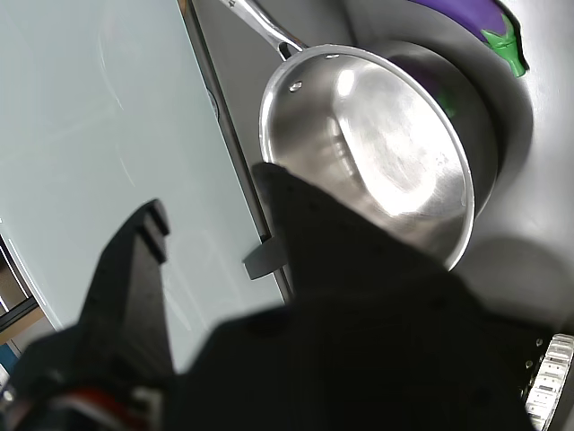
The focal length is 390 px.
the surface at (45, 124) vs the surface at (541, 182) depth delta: 13 cm
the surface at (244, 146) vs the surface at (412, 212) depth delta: 19 cm
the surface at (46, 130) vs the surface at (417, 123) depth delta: 6 cm
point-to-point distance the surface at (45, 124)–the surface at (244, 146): 30 cm
